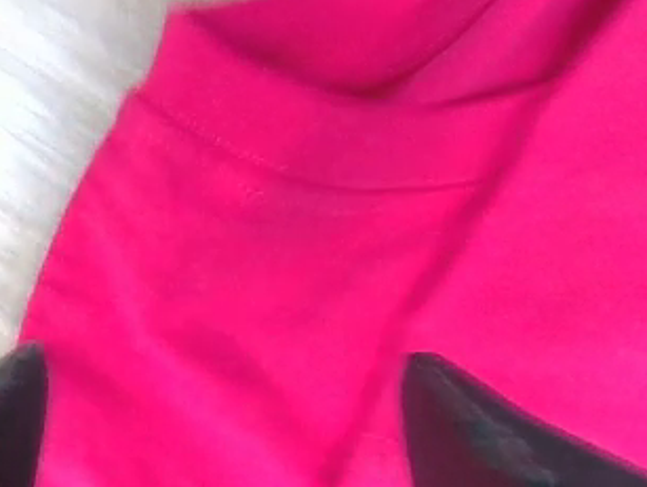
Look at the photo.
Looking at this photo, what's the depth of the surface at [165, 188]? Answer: The surface at [165, 188] sits 19.3 centimeters from the camera.
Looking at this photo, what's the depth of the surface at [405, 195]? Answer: The surface at [405, 195] sits 19.3 centimeters from the camera.
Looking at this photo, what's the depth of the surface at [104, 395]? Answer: The surface at [104, 395] sits 20.6 centimeters from the camera.
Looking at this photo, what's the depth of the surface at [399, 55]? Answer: The surface at [399, 55] sits 18.9 centimeters from the camera.
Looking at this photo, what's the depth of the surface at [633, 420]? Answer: The surface at [633, 420] sits 20.5 centimeters from the camera.
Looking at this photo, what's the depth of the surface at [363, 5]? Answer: The surface at [363, 5] sits 18.9 centimeters from the camera.
